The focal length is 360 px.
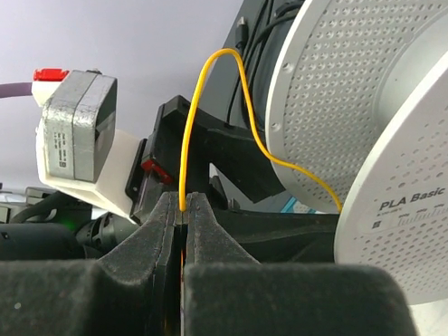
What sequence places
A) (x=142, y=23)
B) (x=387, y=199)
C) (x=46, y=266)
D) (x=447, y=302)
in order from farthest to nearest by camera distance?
(x=142, y=23) > (x=447, y=302) > (x=387, y=199) > (x=46, y=266)

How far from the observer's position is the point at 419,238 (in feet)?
0.47

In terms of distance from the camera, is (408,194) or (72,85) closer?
(408,194)

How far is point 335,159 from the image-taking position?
0.20m

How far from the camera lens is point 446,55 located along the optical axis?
0.283 ft

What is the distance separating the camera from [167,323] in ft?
0.22

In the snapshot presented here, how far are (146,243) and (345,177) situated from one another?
0.491 ft

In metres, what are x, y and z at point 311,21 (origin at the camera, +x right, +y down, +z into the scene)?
(0.033, -0.056, 0.136)

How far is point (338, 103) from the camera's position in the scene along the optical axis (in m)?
0.17

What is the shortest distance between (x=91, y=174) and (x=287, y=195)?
9.60 inches

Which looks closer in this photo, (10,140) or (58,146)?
(58,146)

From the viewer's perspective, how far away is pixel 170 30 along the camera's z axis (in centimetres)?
59.5

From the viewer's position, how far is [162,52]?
2.031ft

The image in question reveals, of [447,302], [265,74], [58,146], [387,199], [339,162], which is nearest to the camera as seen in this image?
[387,199]

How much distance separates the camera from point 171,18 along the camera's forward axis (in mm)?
582

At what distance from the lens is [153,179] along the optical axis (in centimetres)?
19.4

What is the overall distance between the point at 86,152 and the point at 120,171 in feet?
0.11

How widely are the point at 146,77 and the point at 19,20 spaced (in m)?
0.22

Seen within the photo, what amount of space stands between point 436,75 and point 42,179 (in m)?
0.17

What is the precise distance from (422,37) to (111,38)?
1.733 ft

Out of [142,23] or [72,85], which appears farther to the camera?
[142,23]

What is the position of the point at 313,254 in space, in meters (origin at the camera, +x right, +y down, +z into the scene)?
(0.046, 0.044, 0.187)

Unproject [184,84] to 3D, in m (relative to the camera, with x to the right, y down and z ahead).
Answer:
(-0.076, -0.161, 0.679)
